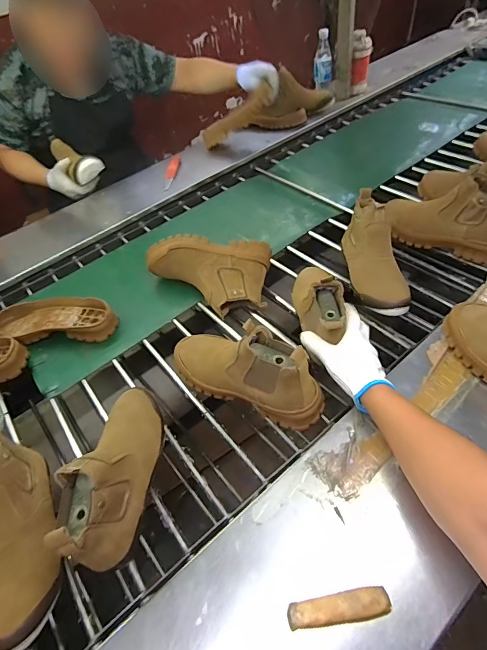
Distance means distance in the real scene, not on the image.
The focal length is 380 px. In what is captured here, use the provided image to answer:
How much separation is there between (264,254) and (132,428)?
1.467 feet

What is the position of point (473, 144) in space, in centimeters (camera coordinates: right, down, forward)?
(68.0, -53.5, 112.9)

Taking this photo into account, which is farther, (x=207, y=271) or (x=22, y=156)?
(x=22, y=156)

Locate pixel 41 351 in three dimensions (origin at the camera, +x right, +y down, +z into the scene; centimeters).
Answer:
(-42.4, 5.5, 80.2)

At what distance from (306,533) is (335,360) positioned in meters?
0.24

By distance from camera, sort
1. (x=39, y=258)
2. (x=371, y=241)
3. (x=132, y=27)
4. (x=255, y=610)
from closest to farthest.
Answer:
1. (x=255, y=610)
2. (x=371, y=241)
3. (x=39, y=258)
4. (x=132, y=27)

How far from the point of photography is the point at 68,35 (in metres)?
1.07

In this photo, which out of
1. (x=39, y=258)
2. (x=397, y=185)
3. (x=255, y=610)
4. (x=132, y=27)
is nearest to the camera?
(x=255, y=610)

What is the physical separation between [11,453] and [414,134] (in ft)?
4.90

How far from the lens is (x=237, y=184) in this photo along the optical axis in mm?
1171

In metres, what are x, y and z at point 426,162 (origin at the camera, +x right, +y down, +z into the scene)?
(0.548, -0.485, 1.142)

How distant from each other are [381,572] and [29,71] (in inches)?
58.09

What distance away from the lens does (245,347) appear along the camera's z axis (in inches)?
21.72

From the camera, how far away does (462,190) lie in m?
0.77

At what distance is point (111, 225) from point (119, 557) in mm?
863

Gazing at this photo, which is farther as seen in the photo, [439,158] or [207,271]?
[439,158]

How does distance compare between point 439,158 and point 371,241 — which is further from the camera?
point 439,158

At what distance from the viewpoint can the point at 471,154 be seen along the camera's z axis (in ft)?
3.64

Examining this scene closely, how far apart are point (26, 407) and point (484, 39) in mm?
2378

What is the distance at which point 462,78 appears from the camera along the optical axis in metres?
1.59

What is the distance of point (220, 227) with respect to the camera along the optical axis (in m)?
1.03

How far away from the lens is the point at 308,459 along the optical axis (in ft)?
1.80

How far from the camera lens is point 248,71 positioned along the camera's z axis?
1155 millimetres
